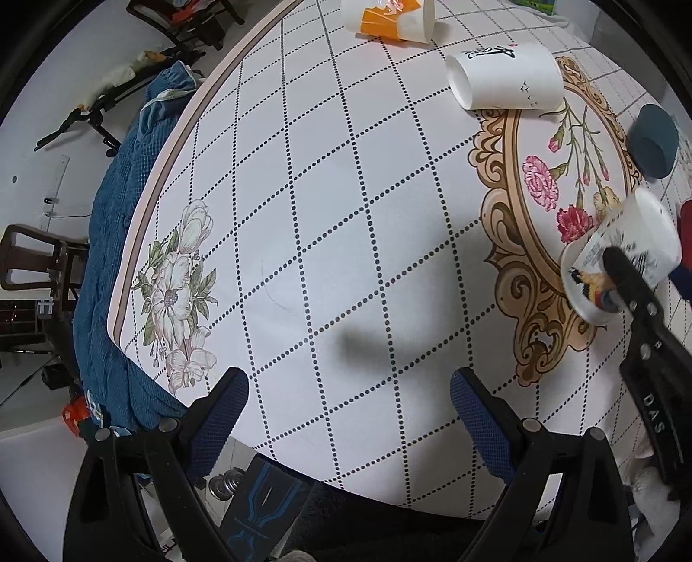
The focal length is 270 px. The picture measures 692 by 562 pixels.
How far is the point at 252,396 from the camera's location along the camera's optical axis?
206 millimetres

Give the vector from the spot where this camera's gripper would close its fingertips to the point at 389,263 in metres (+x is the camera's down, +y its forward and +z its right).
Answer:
(-0.056, 0.057, 0.030)

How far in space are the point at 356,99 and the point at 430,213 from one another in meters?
0.13

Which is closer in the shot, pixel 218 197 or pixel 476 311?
pixel 476 311

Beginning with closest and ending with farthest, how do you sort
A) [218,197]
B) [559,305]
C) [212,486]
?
[559,305] → [218,197] → [212,486]

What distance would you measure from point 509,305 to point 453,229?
0.07 meters

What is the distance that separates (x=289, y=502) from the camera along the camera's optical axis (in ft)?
2.80

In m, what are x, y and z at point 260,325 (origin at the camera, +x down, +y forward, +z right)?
(0.026, 0.205, -0.071)

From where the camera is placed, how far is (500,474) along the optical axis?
0.06 metres

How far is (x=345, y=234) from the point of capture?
19.3 cm

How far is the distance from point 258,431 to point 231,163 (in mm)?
251

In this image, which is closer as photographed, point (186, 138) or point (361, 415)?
point (361, 415)

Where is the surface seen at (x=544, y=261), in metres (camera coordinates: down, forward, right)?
(-0.025, 0.164, 0.153)

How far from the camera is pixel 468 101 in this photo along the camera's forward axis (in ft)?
0.54

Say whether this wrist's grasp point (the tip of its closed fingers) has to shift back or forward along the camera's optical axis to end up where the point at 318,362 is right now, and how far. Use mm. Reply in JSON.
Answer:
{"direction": "forward", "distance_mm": 64}

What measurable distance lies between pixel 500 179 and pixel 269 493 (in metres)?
1.27

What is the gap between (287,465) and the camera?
19.8cm

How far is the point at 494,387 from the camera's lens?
0.557 feet

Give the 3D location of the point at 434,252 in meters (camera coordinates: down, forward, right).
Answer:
(-0.029, 0.181, 0.062)

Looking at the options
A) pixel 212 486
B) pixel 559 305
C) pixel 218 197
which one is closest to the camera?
pixel 559 305

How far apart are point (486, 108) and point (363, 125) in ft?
0.36

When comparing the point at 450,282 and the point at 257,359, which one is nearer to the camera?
the point at 450,282

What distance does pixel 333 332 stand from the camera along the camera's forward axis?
194 mm

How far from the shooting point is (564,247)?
159 mm

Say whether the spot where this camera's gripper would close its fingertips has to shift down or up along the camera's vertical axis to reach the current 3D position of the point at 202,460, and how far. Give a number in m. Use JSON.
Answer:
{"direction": "down", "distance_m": 0.017}

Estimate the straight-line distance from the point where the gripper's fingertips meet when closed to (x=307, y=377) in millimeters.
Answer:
79

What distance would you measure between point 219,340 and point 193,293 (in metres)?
0.05
